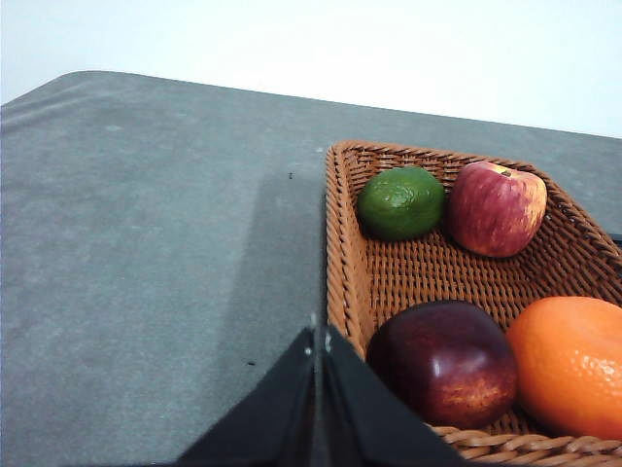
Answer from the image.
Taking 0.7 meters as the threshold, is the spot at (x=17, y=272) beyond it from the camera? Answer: no
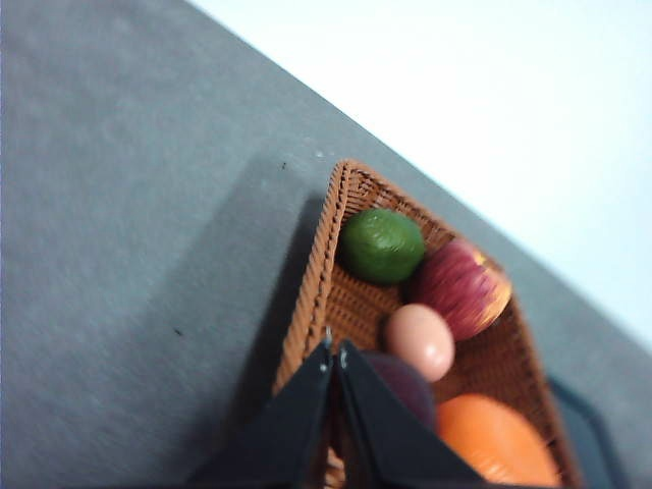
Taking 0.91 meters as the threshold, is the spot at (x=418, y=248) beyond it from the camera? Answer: no
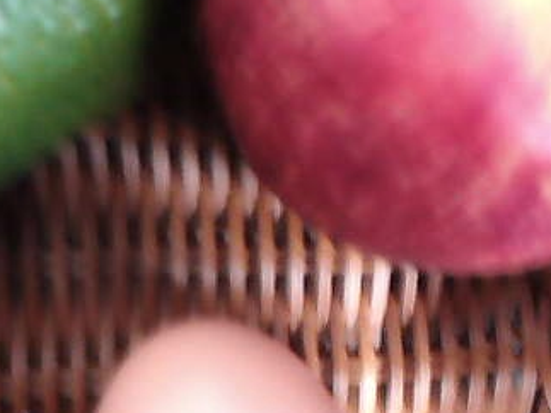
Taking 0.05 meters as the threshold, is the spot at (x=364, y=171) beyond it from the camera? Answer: yes
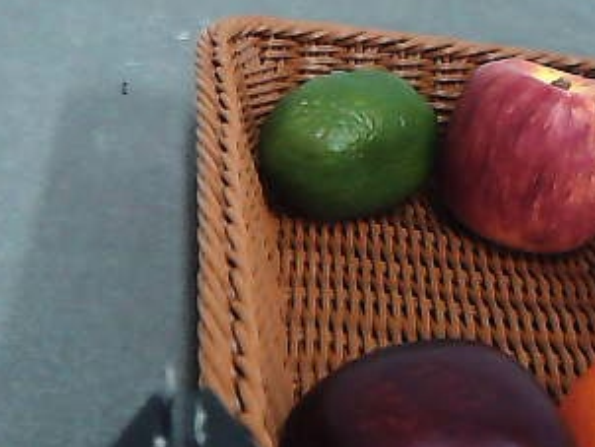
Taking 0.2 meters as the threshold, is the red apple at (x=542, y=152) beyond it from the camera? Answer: yes
